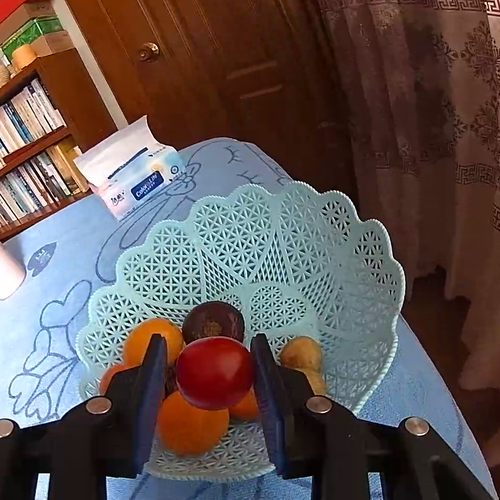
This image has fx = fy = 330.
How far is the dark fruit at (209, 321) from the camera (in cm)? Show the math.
Real span ≈ 4.0 cm
Opposite edges: (183, 322), (243, 321)
Apparent span = √((243 − 183)² + (322 − 321)²) = 60 px
Distance from the camera = focal length × real span ÷ apparent span = 330 × 4.0 ÷ 60 = 22.0 cm
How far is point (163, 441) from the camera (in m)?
0.15
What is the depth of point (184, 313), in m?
0.26
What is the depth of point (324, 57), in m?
0.87
